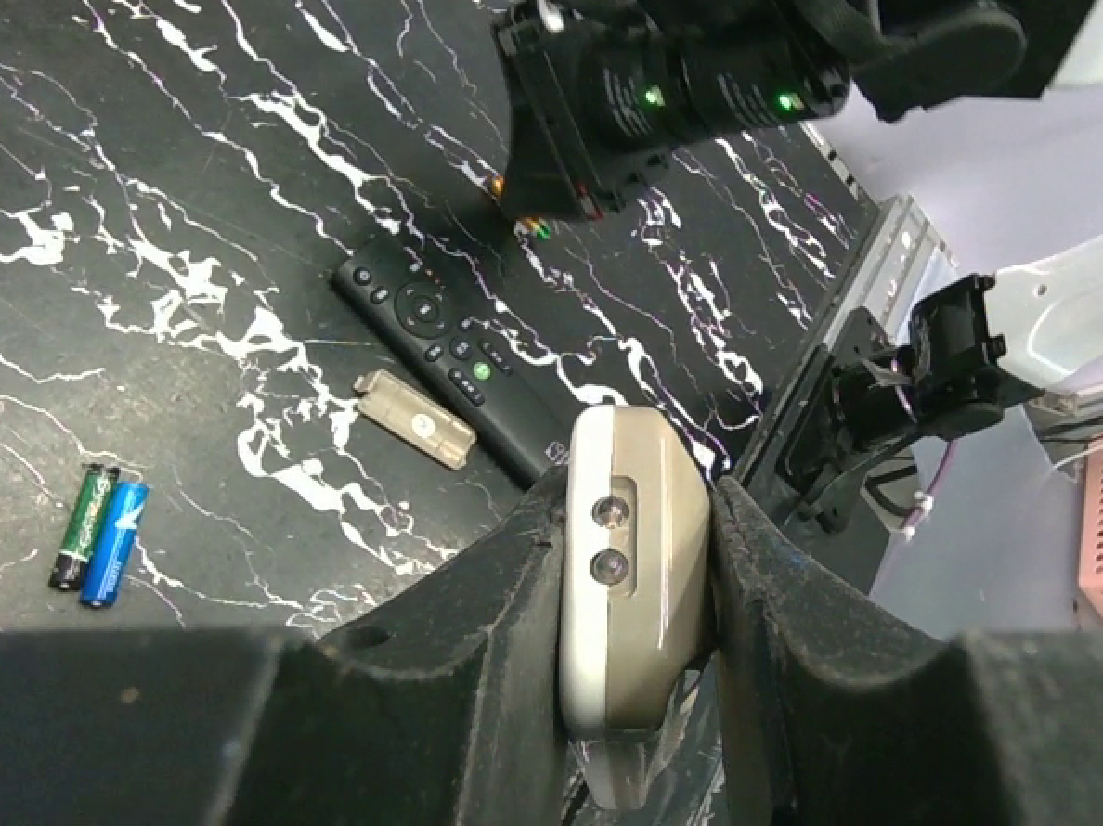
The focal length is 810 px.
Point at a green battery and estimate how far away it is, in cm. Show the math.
Position in the image: (77, 548)
Edges: (62, 589), (104, 470)
Apparent size = √((104 − 62)² + (589 − 470)²) = 126 px
Real size ≈ 4.2 cm
Distance = focal length × real size / apparent size = 810 × 4.2 / 126 = 27.0 cm
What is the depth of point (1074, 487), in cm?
84.5
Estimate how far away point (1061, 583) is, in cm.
75.8
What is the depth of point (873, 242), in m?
0.727
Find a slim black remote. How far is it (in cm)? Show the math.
Position in the image: (422, 310)
Edges: (429, 386), (486, 331)
Apparent size = √((486 − 429)² + (386 − 331)²) = 79 px
Real size ≈ 4.1 cm
Distance = focal length × real size / apparent size = 810 × 4.1 / 79 = 42.0 cm
